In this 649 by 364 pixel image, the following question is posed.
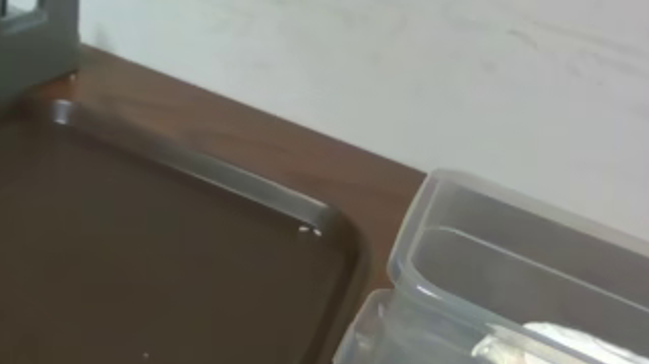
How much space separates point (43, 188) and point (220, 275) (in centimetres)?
13.6

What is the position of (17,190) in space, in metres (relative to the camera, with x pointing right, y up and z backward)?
(-0.201, -0.005, -0.406)

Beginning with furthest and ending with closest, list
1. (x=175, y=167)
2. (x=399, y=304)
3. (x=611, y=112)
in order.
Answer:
(x=611, y=112), (x=175, y=167), (x=399, y=304)

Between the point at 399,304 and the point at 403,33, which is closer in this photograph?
the point at 399,304

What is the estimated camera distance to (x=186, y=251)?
0.41m

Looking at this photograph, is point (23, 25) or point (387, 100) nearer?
point (23, 25)

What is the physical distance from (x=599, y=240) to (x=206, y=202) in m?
0.24

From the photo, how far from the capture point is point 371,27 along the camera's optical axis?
1.948 feet

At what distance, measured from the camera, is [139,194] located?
1.467 feet

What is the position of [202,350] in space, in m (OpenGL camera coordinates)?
(-0.064, -0.088, -0.339)

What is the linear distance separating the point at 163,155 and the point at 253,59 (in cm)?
17.1

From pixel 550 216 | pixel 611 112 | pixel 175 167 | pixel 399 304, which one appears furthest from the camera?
pixel 611 112

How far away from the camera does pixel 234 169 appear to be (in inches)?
19.46

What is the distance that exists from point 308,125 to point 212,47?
11.9 centimetres

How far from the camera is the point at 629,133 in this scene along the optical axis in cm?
58.3

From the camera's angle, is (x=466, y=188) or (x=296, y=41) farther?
(x=296, y=41)

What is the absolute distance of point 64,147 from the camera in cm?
46.9

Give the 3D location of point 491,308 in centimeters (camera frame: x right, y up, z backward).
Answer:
(9.3, -7.2, -39.9)

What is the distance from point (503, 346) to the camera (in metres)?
0.27

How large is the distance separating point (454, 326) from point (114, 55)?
509 millimetres

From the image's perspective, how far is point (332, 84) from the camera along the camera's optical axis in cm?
62.1

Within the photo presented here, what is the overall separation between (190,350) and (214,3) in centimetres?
38.1

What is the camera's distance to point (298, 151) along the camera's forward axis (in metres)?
0.59
